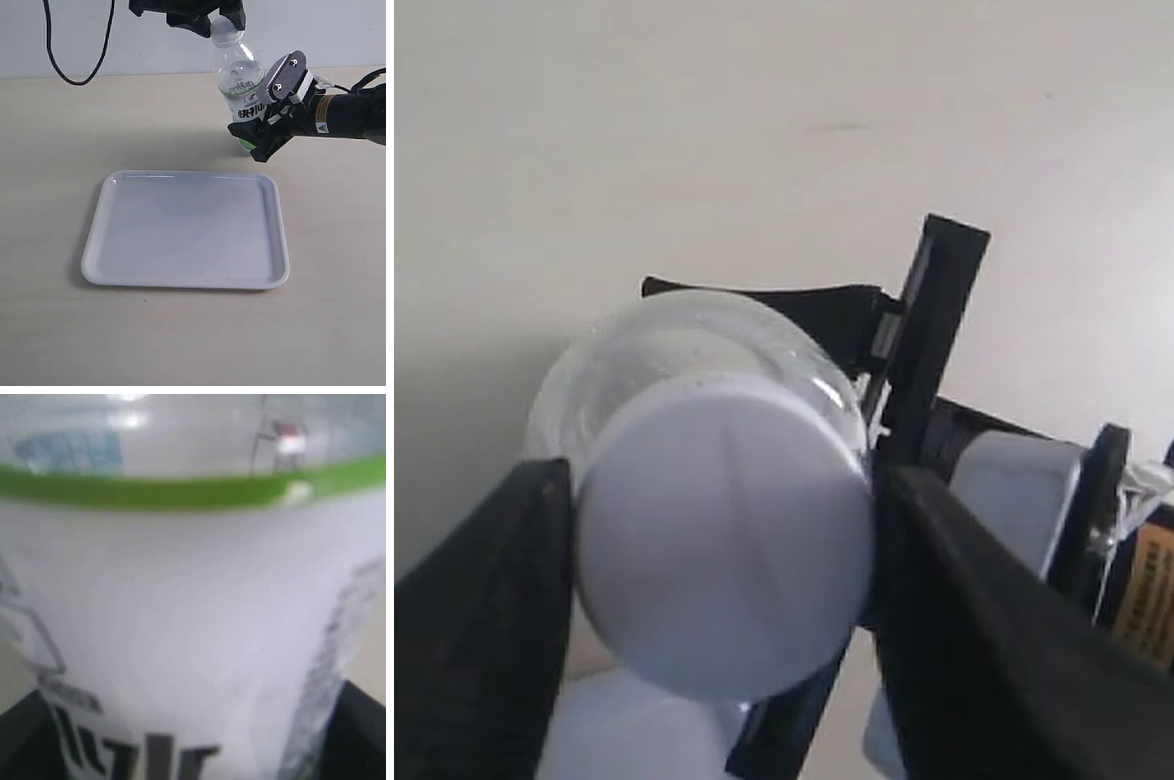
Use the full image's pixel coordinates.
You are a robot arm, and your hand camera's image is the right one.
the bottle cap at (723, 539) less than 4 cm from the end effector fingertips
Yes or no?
yes
